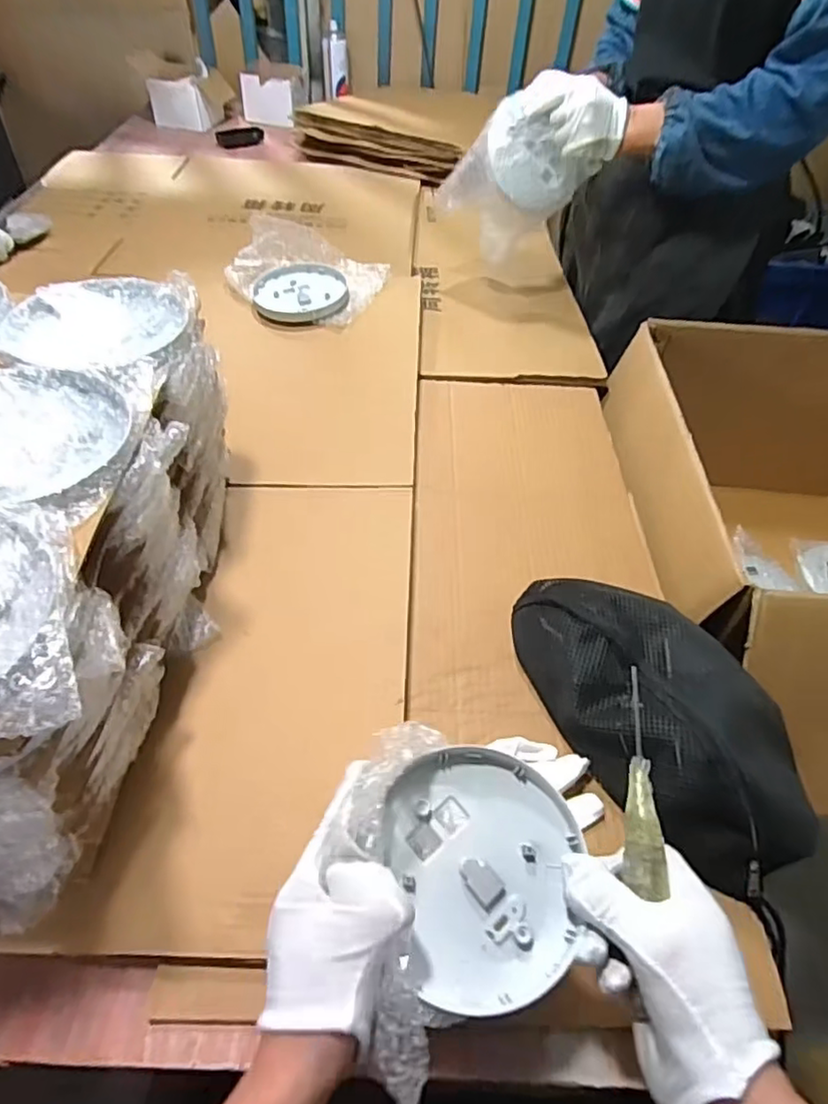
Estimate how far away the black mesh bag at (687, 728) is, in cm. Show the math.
Opposite edges: (539, 580), (796, 863)
Real size ~ 30.8 cm
Size in the image = sqrt((796 - 539)**2 + (863 - 580)**2) = 382 px
Focal length ~ 610 px
Depth = focal length * real size / size in the image = 610 * 30.8 / 382 = 49.2 cm
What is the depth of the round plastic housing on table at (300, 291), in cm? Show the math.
Opposite edges: (251, 298), (349, 291)
Real size ~ 14.2 cm
Size in the image = sqrt((349 - 251)**2 + (298 - 291)**2) = 98 px
Depth = focal length * real size / size in the image = 610 * 14.2 / 98 = 88.4 cm
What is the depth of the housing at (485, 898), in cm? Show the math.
Opposite edges: (479, 747), (479, 1018)
Real size ~ 16.3 cm
Size in the image = 1018 - 747 = 271 px
Depth = focal length * real size / size in the image = 610 * 16.3 / 271 = 36.7 cm
